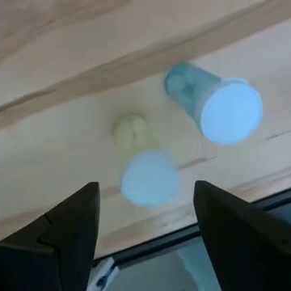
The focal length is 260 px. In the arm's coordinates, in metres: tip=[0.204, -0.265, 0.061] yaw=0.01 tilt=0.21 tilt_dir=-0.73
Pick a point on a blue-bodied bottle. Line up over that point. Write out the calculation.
Blue-bodied bottle: at (213, 99)
Going straight down, the gripper lands at: (144, 187)
Gap right in the picture ≈ 0.026 m
Gap up in the picture ≈ 0.038 m
Picture right, in the arm's axes = (cos(yaw), sin(yaw)) = (cos(0.01), sin(0.01)) = (1.000, 0.010)
Picture up, in the arm's axes = (-sin(yaw), cos(yaw)) = (-0.010, 1.000)
Move = gap right × picture right + gap up × picture up = 0.026 × (1.000, 0.010) + 0.038 × (-0.010, 1.000) = (0.026, 0.038) m
New position = tip + move = (0.204, -0.265) + (0.026, 0.038) = (0.230, -0.227) m
Distance to move = √(0.026² + 0.038²) = 0.046 m
Lined up before moving (within 0.02 m)? 0.046 ≥ 0.02, so no
